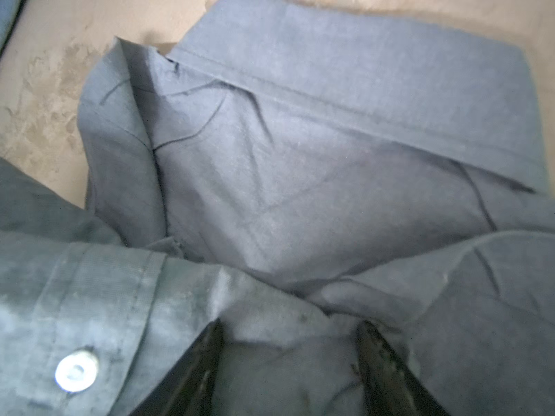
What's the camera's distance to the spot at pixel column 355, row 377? 3.3 in
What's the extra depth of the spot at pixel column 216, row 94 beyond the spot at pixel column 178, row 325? 1.7 in
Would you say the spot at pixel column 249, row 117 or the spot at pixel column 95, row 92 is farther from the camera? the spot at pixel column 95, row 92
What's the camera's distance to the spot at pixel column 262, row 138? 4.8 in
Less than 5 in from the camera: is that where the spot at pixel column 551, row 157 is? yes
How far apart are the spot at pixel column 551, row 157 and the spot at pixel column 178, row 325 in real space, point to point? 5.7 in
